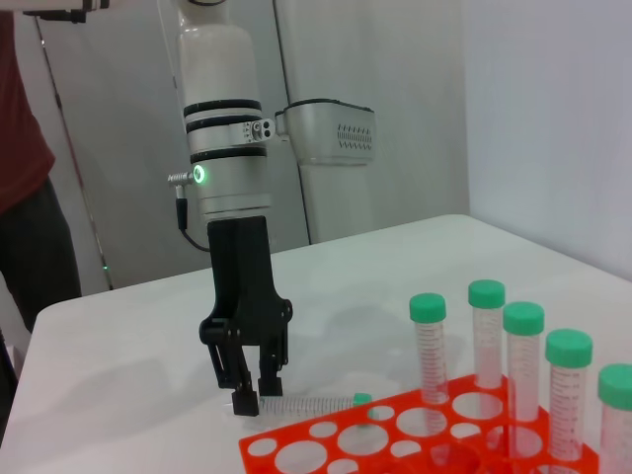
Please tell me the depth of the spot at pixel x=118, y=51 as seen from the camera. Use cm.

216.7 cm

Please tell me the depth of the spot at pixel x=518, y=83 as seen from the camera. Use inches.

29.7 in

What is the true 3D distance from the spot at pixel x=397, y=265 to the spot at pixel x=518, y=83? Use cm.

27.4 cm

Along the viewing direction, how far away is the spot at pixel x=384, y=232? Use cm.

88.8 cm

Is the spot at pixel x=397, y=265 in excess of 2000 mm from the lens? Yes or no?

No

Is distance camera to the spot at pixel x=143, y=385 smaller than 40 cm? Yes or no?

No

